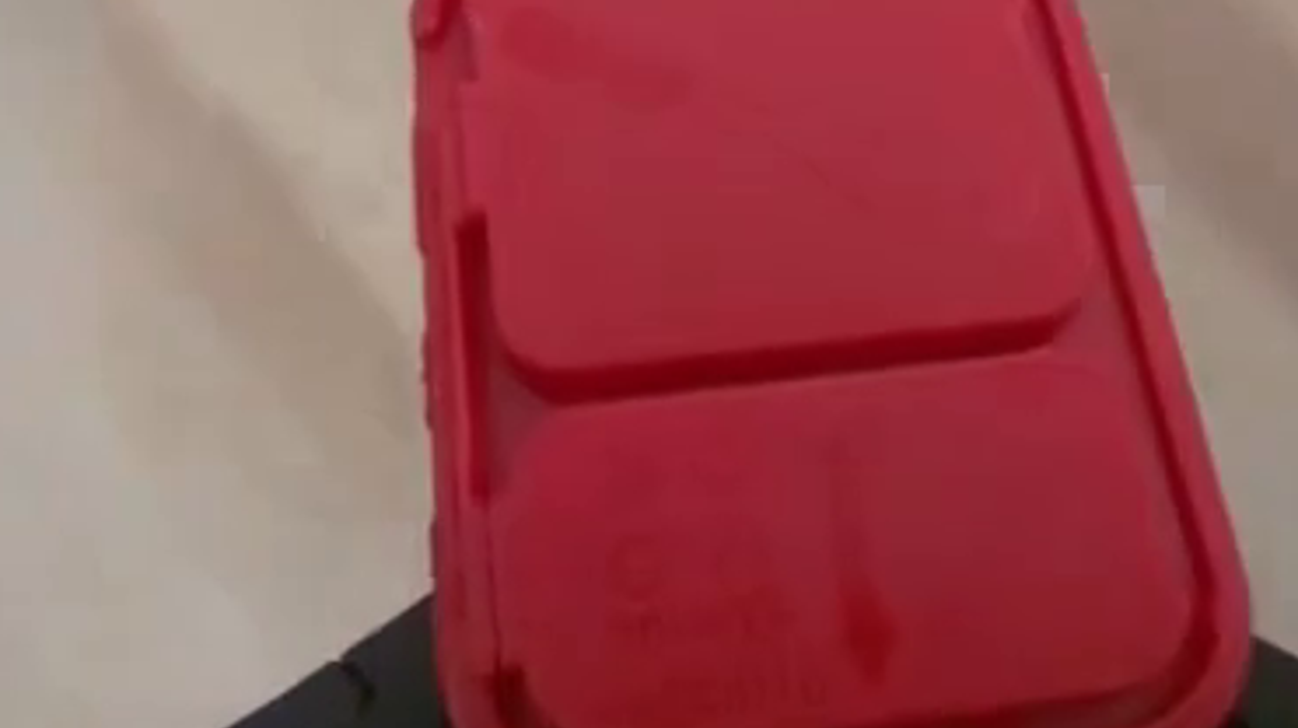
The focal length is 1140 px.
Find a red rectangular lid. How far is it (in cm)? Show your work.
Pixel: (802, 295)
Edges: (429, 400), (1161, 304)
Span in the image = √((1161 − 429)² + (400 − 304)²) = 738 px
Physical span ≈ 4.8 cm
Distance from the camera = focal length × physical span / span in the image = 1140 × 4.8 / 738 = 7.4 cm
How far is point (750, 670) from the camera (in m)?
0.066
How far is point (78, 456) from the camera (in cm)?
19.2
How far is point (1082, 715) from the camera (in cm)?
6.6
